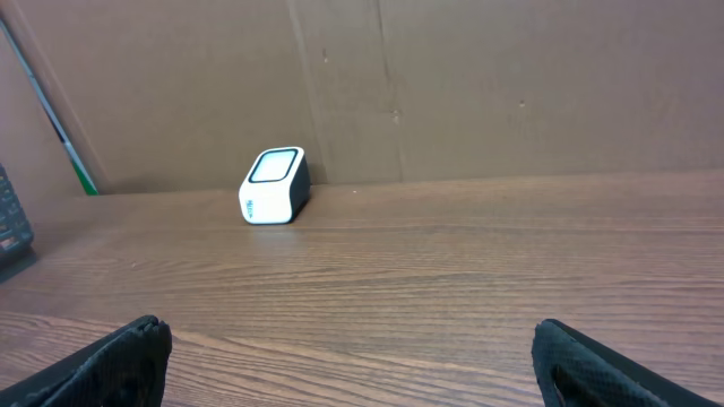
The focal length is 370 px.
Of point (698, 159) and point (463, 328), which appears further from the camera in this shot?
point (698, 159)

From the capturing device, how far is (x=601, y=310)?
31.6cm

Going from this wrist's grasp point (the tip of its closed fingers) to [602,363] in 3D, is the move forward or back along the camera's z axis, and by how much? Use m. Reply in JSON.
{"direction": "back", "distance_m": 0.026}

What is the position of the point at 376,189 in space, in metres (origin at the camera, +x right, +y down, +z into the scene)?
(0.030, -0.022, 0.637)

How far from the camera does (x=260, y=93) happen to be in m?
0.664

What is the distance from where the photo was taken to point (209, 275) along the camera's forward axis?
485mm

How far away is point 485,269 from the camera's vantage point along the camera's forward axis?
394 millimetres

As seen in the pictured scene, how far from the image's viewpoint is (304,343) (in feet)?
1.136

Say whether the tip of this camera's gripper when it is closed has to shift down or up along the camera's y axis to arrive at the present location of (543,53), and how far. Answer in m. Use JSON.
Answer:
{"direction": "up", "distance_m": 0.237}

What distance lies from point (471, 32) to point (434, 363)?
437 millimetres

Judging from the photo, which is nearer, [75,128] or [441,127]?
[441,127]

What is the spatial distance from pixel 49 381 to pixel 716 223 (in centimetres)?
54.7

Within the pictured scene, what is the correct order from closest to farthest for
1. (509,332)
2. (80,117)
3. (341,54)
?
(509,332), (341,54), (80,117)

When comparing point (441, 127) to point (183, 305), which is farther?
point (441, 127)

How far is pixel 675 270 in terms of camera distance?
13.45 inches

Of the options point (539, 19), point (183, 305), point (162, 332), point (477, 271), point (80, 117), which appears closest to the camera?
point (162, 332)

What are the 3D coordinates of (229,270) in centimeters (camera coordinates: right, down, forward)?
(-17.2, 9.1, 48.5)

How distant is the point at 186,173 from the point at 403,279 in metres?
0.630

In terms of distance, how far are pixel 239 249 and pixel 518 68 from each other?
1.556 feet

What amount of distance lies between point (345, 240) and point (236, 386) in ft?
0.761

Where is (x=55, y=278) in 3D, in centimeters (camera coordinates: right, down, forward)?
(-45.9, 11.6, 55.1)

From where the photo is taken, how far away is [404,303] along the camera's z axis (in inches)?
14.54

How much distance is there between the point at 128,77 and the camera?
755 mm

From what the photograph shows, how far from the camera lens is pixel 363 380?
298 millimetres

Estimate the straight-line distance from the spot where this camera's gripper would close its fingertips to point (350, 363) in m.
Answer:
0.244

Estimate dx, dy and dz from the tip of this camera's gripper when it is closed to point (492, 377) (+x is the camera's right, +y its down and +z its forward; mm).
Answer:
(102, 99, 184)

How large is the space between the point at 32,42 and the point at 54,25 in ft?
0.314
